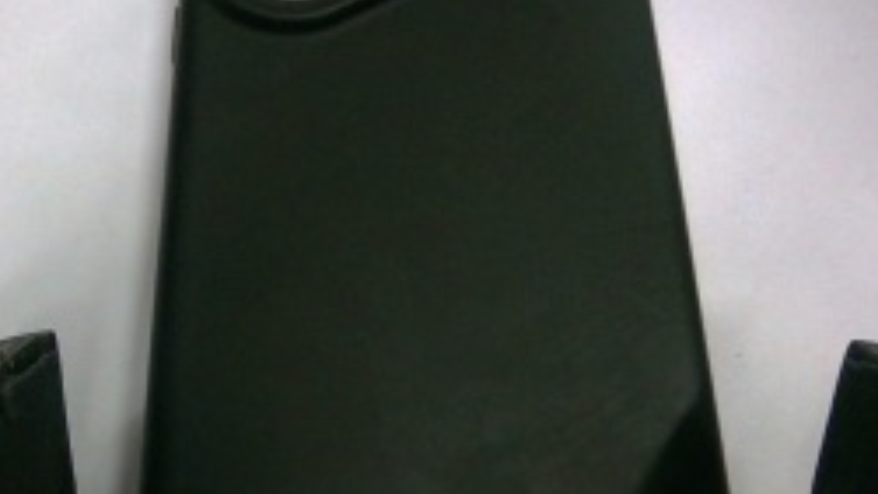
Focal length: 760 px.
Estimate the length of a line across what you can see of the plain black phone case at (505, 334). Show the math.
Physical span ~ 7.8 cm
Edge pixels: (155, 334), (701, 334)
Apparent span = 701 - 155 = 546 px
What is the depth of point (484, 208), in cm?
11.3
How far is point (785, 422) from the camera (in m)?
0.115
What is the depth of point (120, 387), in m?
0.108
